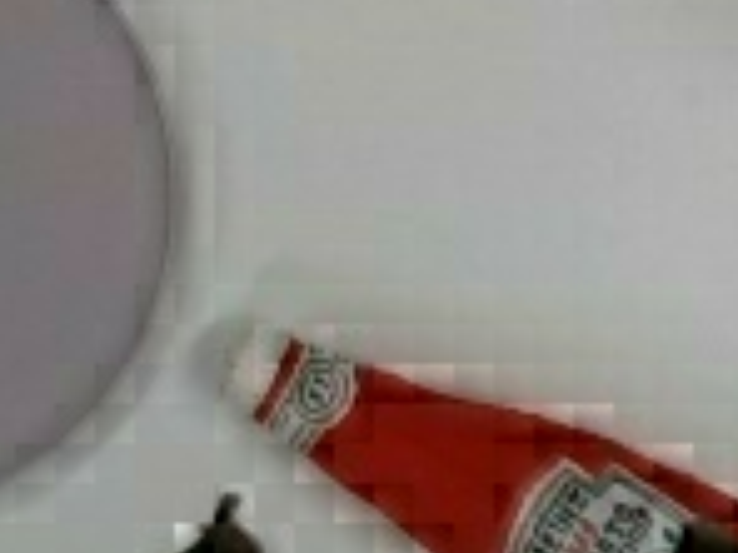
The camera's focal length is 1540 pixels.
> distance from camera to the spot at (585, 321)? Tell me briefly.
It's 60 centimetres away.
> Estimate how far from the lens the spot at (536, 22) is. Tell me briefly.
The depth is 59 centimetres.
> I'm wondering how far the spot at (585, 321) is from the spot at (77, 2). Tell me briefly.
Around 22 centimetres, point to point.
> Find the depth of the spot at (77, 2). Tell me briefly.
Its depth is about 55 centimetres.
